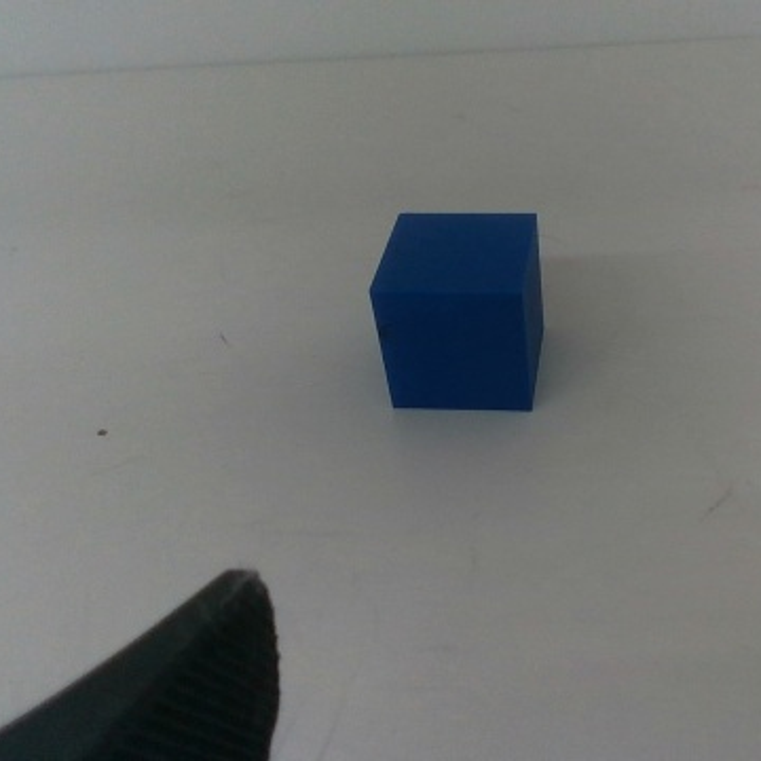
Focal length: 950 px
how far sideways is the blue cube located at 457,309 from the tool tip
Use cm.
2.5cm to the left.
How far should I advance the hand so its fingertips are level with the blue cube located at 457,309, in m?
0.198m.
